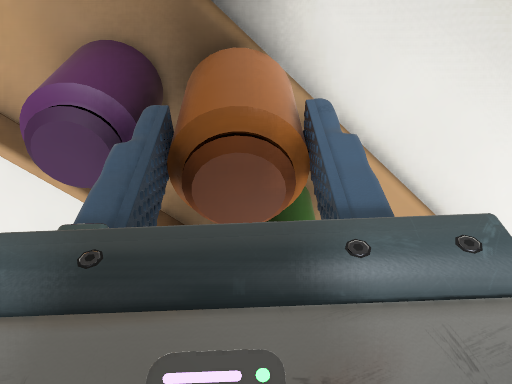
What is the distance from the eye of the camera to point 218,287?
0.066m

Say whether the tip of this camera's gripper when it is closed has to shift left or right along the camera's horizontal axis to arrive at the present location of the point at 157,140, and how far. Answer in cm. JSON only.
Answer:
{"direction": "left", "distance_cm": 2.7}

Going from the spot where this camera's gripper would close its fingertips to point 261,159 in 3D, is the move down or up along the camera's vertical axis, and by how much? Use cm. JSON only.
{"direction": "down", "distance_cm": 1.8}

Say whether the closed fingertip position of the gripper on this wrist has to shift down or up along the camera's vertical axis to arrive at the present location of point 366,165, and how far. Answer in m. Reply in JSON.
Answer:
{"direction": "down", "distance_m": 0.021}

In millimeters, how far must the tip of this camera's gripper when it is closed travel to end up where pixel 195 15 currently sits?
67

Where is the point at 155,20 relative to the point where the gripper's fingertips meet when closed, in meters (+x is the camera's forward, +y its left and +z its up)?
(0.027, 0.042, 0.055)

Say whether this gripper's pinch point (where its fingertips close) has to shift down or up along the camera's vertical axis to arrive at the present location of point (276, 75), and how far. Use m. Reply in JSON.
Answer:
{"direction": "up", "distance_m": 0.021}

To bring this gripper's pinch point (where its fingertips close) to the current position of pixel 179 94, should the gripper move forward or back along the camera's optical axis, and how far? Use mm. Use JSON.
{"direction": "forward", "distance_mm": 51}

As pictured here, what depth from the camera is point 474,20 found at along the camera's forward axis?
206 millimetres

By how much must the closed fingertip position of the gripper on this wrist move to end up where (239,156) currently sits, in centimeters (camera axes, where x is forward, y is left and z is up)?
(-3.4, -0.2, -1.7)

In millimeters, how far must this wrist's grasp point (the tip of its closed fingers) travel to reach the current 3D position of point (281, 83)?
25

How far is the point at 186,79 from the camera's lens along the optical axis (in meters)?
0.207

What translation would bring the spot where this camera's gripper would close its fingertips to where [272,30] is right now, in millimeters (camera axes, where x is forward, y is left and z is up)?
(46, -16, 58)

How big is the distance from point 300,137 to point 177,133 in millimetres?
44

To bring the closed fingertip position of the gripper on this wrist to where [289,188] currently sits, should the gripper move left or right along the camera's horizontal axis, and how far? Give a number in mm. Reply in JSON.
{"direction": "right", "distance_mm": 19}

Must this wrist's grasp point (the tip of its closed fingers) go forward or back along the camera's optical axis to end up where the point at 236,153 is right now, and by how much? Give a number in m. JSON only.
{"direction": "back", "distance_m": 0.035}

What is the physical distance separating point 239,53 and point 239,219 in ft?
0.249

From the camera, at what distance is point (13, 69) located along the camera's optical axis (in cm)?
20.2

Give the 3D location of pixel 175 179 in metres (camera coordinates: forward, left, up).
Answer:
(0.146, 0.031, 0.005)

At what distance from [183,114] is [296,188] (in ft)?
0.168
